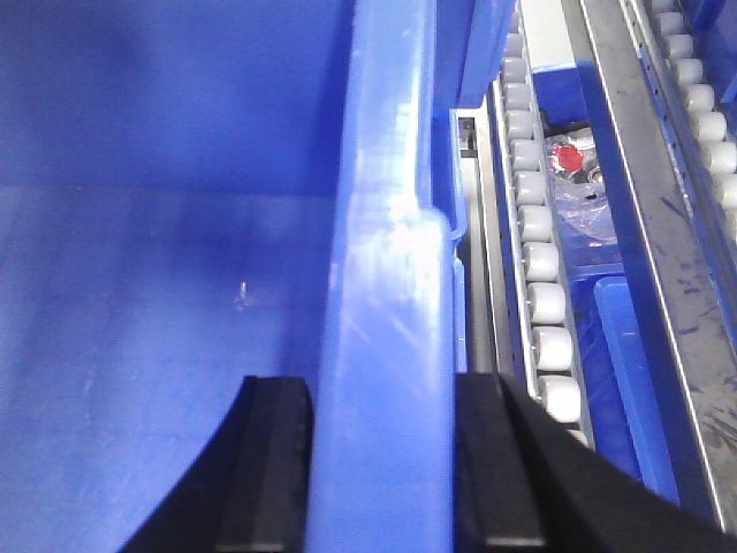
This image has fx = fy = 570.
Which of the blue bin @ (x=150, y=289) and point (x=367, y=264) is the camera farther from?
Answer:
The blue bin @ (x=150, y=289)
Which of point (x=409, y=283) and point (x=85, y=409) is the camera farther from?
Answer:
Point (x=85, y=409)
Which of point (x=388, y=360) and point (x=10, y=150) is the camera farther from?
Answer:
Point (x=10, y=150)
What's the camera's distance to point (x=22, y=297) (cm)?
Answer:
28.5 cm
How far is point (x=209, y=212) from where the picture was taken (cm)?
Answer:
30.3 cm
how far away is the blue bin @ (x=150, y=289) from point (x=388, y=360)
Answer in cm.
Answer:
22.1 cm
